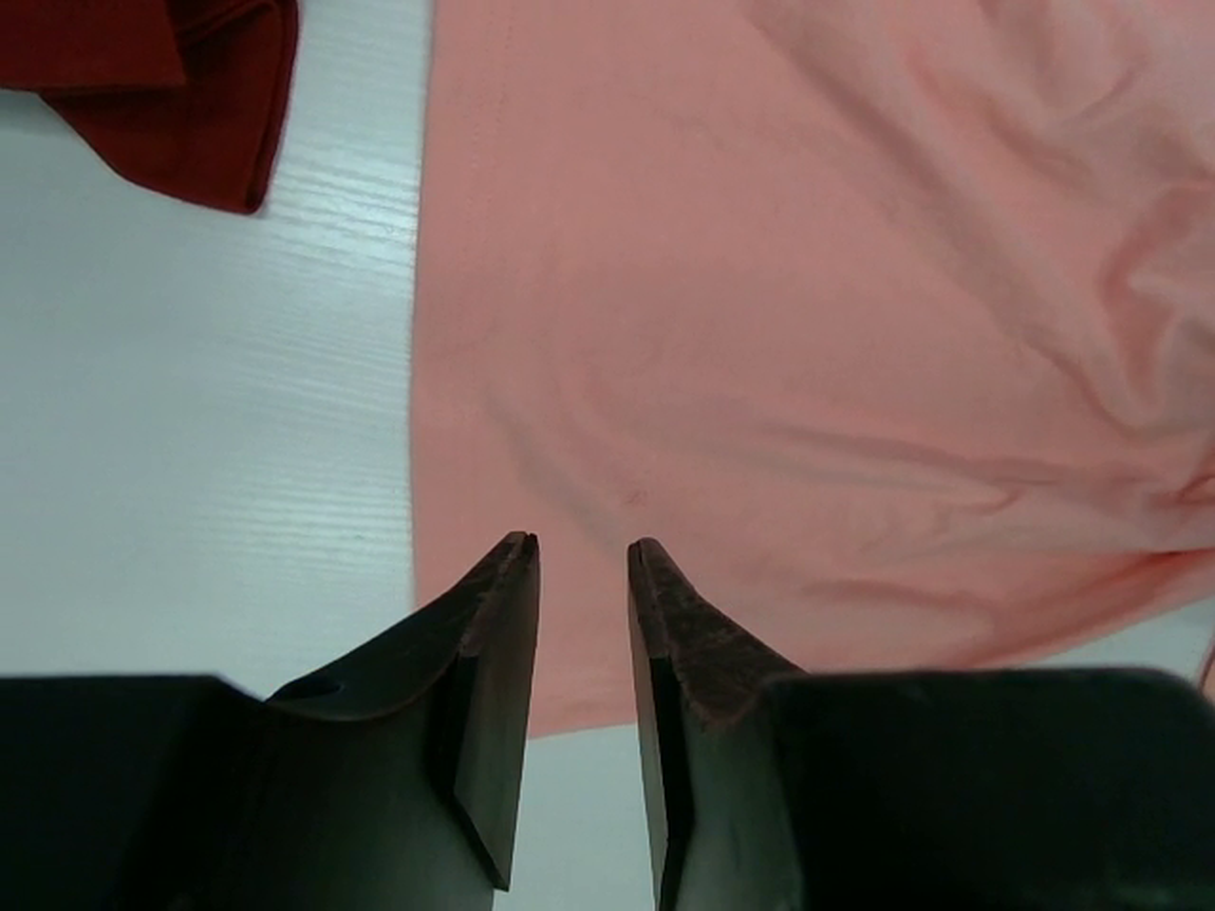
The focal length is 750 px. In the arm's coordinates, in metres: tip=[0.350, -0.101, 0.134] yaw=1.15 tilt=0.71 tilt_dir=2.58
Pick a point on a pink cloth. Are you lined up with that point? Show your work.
Pink cloth: pixel (821, 295)
Where the gripper would land if lowered vertically: (555, 449)
Offset right in the image ≈ 0.095 m
Offset up in the image ≈ 0.055 m
Image right, in the arm's axes = (cos(yaw), sin(yaw)) = (cos(1.15), sin(1.15)) = (0.408, 0.913)
Image up, in the arm's axes = (-sin(yaw), cos(yaw)) = (-0.913, 0.408)
Move = offset right × image right + offset up × image up = 0.095 × (0.408, 0.913) + 0.055 × (-0.913, 0.408) = (-0.011, 0.109) m
Target = tip + move = (0.350, -0.101) + (-0.011, 0.109) = (0.339, 0.008) m
Distance to move = √((-0.011)² + 0.109²) = 0.110 m
Lined up (within 0.02 m)? 0.110 ≥ 0.02, so no
